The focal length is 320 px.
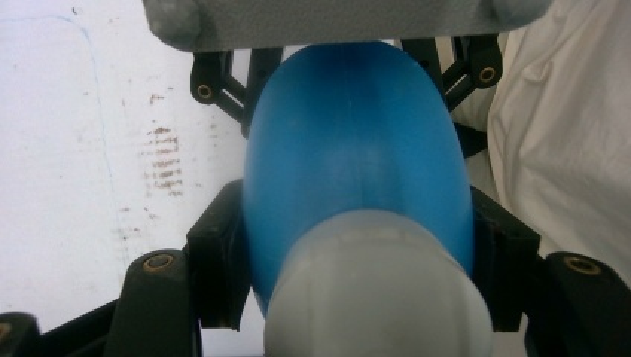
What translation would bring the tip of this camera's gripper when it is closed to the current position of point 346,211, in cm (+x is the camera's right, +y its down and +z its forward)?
(-0.3, -0.1, -4.4)

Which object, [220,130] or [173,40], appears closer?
[173,40]

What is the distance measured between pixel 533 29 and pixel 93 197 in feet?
1.821

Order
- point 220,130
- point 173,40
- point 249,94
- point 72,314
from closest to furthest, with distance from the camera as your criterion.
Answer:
1. point 173,40
2. point 249,94
3. point 220,130
4. point 72,314

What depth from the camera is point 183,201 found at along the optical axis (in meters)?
0.345

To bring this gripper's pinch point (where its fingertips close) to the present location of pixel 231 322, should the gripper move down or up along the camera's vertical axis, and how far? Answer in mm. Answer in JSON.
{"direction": "down", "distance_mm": 27}

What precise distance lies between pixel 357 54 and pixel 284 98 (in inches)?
0.86

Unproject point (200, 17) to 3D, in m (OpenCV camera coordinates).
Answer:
(-0.022, -0.031, 0.060)

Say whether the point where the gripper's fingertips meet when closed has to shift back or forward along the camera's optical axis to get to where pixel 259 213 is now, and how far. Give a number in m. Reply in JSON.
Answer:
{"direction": "back", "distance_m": 0.034}

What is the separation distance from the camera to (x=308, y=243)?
0.205 feet

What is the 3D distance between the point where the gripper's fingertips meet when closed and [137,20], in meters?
0.324

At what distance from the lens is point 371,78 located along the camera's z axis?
0.080 meters

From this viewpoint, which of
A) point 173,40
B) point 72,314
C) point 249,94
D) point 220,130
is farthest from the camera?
point 72,314

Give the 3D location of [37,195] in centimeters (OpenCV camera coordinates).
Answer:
(-30.2, 1.8, 34.8)

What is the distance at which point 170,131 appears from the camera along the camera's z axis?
0.335 m

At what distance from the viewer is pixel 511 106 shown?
425 millimetres

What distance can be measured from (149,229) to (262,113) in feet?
1.052

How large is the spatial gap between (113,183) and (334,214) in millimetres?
352

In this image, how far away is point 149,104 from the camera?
1.087 feet

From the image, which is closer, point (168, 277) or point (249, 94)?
point (168, 277)

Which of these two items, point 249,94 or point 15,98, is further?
point 15,98

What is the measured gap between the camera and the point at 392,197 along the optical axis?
2.82 inches

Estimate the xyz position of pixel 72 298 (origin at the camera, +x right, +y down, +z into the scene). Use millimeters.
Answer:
(-277, 135, 365)

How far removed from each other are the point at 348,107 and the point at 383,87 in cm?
1.1

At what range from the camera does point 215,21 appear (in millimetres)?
62

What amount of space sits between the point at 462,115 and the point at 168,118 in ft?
1.339

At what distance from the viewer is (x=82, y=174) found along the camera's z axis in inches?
13.53
